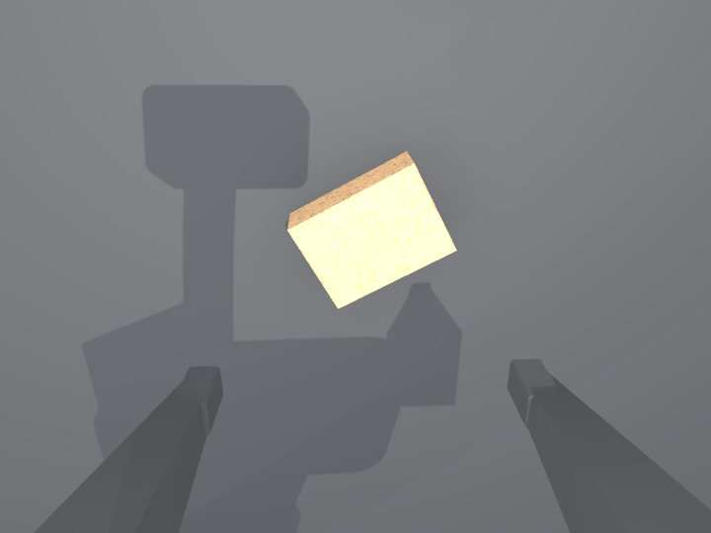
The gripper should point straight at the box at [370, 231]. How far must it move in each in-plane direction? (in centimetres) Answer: Right: 0.6 centimetres, up: 0.8 centimetres.
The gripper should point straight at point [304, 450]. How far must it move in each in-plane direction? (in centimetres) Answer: Left: 3.2 centimetres, down: 14.6 centimetres.
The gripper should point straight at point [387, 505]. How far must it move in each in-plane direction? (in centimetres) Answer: Right: 2.1 centimetres, down: 20.0 centimetres.
